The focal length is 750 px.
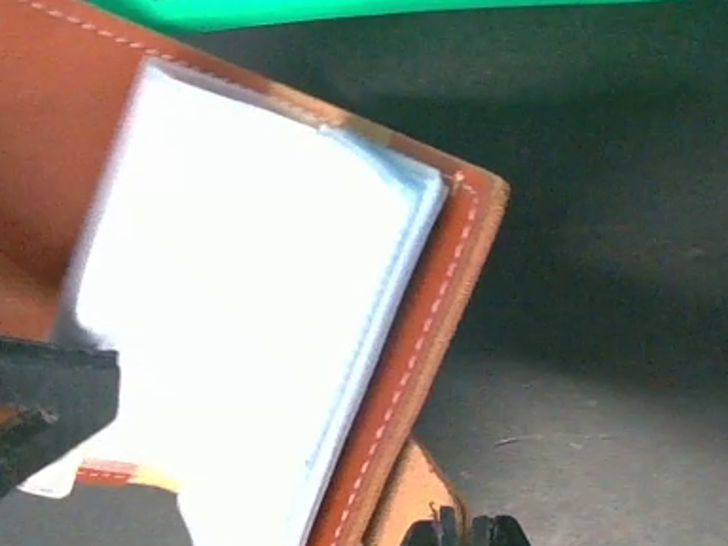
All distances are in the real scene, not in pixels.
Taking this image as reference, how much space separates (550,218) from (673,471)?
2.26 inches

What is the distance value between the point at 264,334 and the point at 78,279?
4.3 cm

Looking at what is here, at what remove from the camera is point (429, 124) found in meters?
0.166

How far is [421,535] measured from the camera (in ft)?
0.272

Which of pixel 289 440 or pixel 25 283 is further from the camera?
pixel 25 283

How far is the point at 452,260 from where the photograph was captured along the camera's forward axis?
11.2 centimetres

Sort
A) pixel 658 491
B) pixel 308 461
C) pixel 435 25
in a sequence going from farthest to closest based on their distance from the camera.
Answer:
1. pixel 435 25
2. pixel 658 491
3. pixel 308 461

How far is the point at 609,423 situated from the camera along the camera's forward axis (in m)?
0.148

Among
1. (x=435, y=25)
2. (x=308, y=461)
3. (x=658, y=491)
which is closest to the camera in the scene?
(x=308, y=461)

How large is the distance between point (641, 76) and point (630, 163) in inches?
0.69

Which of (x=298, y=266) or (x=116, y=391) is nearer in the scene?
(x=298, y=266)

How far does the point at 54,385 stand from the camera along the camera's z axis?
142mm

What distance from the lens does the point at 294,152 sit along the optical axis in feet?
0.406

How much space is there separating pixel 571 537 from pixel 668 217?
0.070 metres

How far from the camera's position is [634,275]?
14.7cm

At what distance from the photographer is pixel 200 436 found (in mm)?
142

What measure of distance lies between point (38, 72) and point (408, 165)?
0.078 metres

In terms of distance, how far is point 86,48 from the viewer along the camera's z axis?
0.147 meters

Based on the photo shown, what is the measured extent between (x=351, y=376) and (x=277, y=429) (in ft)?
0.062

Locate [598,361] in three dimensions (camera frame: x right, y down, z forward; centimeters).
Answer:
(4.9, 1.8, 14.9)

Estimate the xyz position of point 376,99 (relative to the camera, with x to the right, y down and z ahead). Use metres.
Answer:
(0.003, -0.039, 0.171)

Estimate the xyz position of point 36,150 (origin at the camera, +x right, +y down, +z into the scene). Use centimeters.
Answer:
(-6.3, -2.3, 15.0)
